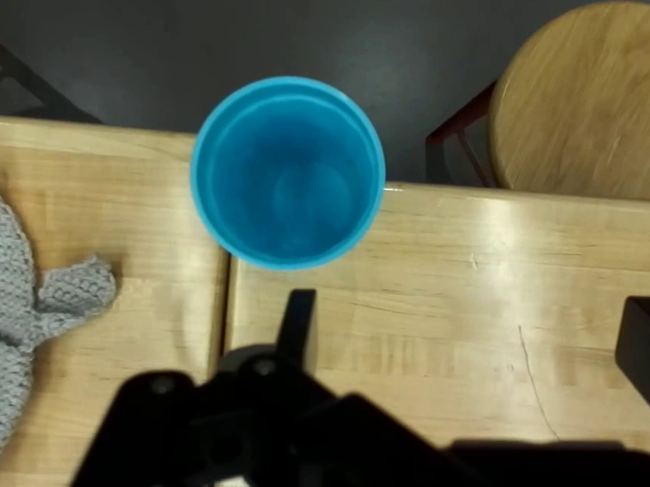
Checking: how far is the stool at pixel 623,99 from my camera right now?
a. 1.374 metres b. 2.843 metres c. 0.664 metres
c.
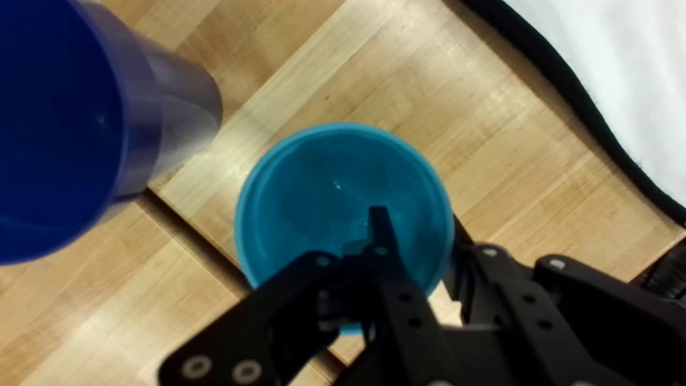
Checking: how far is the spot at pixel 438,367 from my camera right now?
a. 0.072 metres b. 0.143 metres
a.
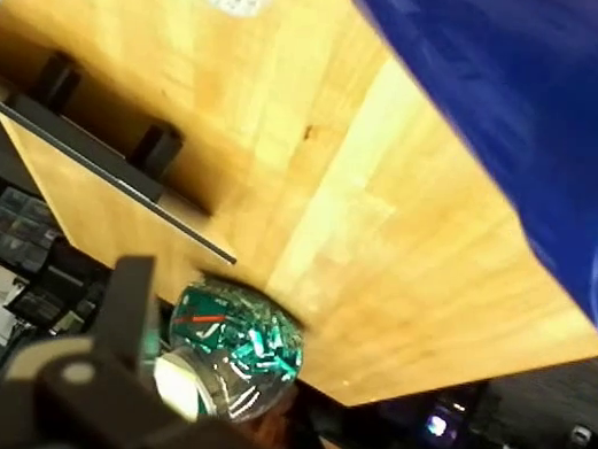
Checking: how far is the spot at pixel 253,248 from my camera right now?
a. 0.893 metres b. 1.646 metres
a.
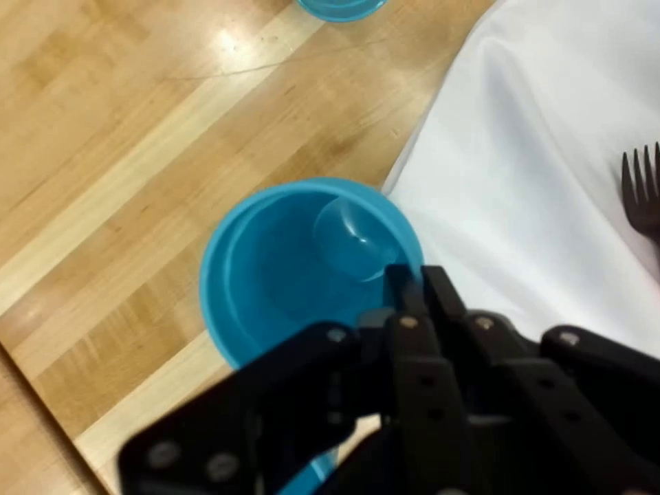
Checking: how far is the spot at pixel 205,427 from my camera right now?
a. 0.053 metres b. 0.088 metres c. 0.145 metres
b.
